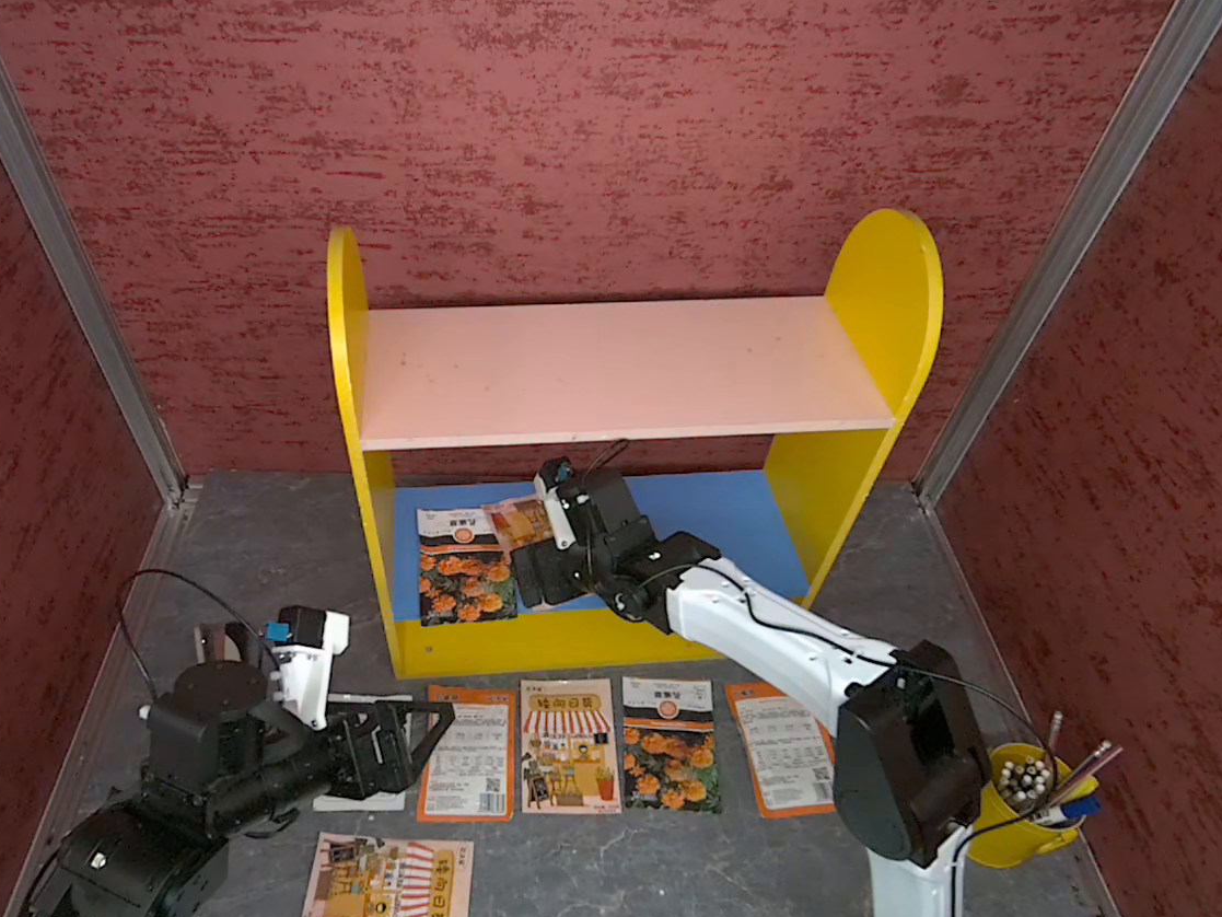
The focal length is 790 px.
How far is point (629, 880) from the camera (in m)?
0.857
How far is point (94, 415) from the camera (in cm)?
105.2
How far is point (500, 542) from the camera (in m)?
0.958
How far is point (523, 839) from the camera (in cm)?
88.6
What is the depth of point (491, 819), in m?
0.896
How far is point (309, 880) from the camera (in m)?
0.847
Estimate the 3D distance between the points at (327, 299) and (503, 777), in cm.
56.3
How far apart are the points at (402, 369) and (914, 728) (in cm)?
53.7
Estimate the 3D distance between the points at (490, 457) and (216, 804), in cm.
82.5
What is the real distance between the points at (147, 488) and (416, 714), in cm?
80.9
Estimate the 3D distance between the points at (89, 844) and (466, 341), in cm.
54.7
